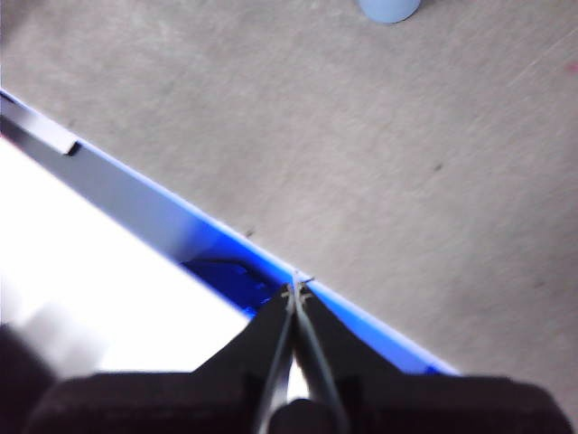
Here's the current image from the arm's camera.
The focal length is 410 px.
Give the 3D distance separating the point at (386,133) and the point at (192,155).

18 centimeters.

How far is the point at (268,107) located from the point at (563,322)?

29 centimeters.

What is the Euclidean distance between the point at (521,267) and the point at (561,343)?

6 centimeters.

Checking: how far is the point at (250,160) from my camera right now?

37 centimeters.

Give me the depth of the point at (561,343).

29 centimeters.

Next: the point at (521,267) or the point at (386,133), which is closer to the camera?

The point at (521,267).

